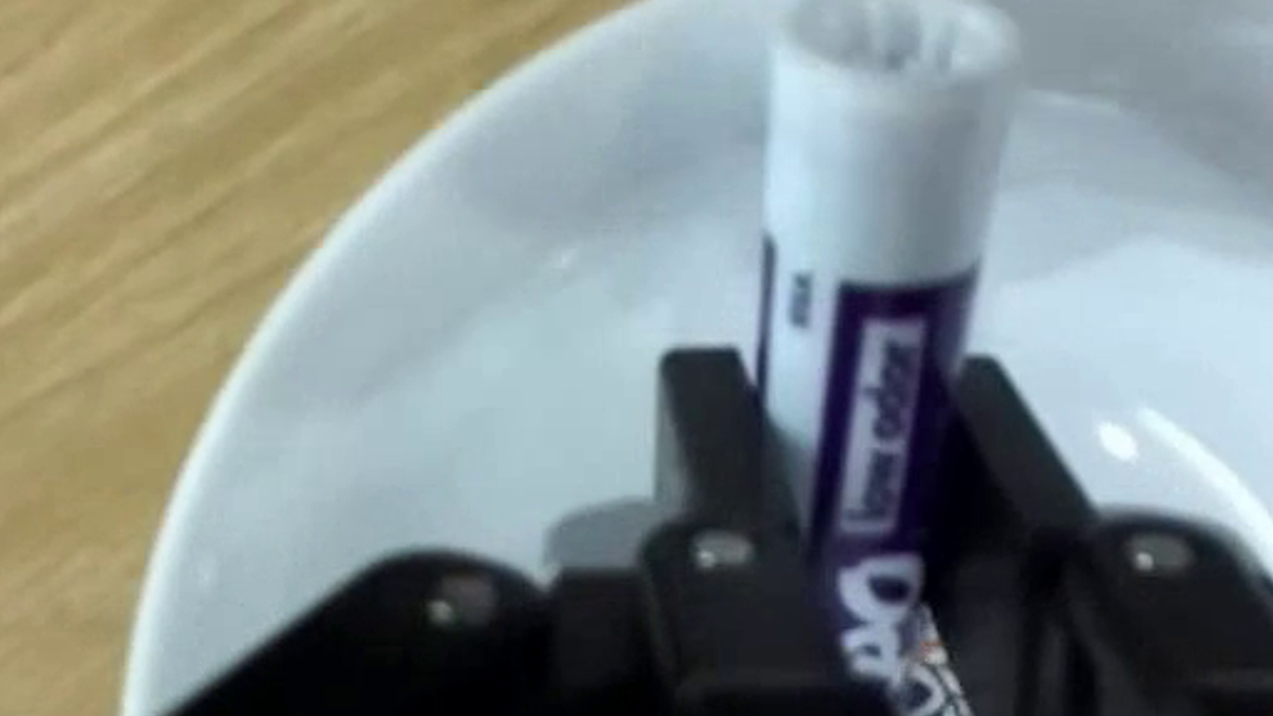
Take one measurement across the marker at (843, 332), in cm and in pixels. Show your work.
Real span ≈ 1.6 cm
Edge pixels: (762, 321), (963, 349)
Span in pixels = √((963 − 762)² + (349 − 321)²) = 203 px
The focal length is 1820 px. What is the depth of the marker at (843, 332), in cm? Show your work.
Depth = focal length × real span / span in pixels = 1820 × 1.6 / 203 = 14.3 cm
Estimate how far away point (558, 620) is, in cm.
12.7
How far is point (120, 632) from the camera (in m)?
0.22
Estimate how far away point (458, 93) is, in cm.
21.6
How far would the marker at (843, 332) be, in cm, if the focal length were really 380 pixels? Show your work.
Depth = focal length × real span / span in pixels = 380 × 1.6 / 203 = 3.0 cm
